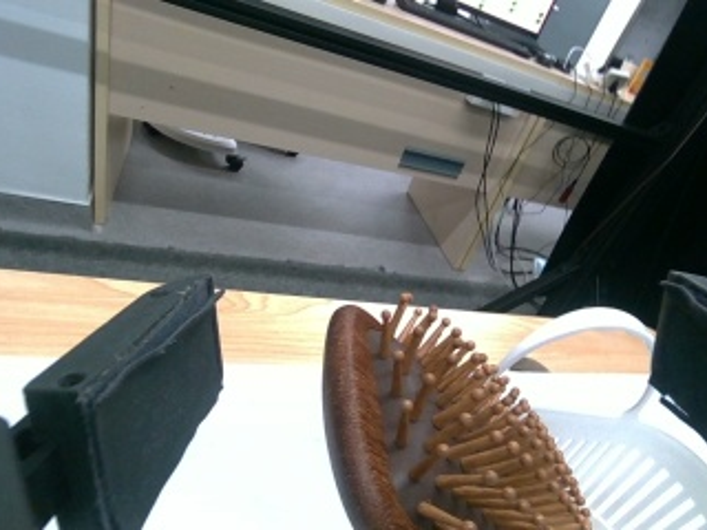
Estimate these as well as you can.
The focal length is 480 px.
Comparing the brush at (x=378, y=440) and pixel (x=341, y=343), the smaller distance from the camera belongs to the brush at (x=378, y=440).
By my estimate, the basket at (x=635, y=464) is 0.23 m from the camera.
In camera coordinates, pixel (x=467, y=144) has a depth of 1.45 m.
From the viewpoint of this photo, pixel (x=626, y=208) is 1.26 m away.
Pixel (x=531, y=224) appears at a camera distance of 1.74 m.
Out of pixel (x=476, y=270) and pixel (x=255, y=27), the one further from the camera is pixel (x=476, y=270).
